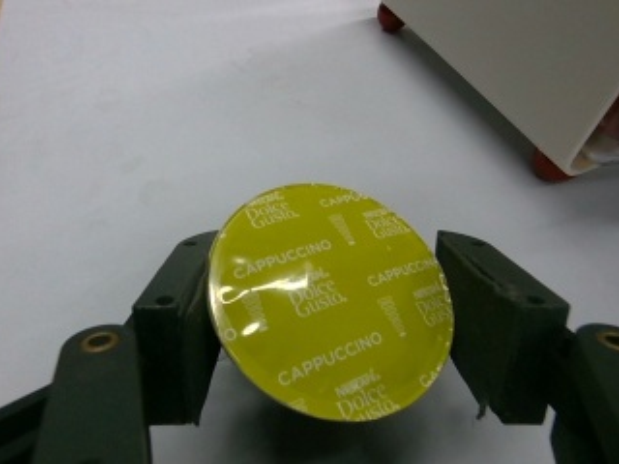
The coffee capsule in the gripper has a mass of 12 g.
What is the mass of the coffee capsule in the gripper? 12 g
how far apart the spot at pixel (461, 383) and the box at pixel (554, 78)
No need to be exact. 10 centimeters
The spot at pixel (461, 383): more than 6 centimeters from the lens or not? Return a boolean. true
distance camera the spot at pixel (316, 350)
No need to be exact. 8 centimeters
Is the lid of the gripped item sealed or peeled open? The lid looks sealed, with its foil lying across the whole top.
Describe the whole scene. A dark two-fingered gripper holds a round item with a shiny yellow-green lid printed with white lettering. Beneath it is a pale, plain surface. At the top right stands part of a whitish boxy object with reddish feet.
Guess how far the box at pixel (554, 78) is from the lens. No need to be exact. 13 centimeters
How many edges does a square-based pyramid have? Eight edges
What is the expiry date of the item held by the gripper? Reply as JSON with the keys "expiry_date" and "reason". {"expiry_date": null, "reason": "No expiry date can be seen in the photo, so it can't be told."}
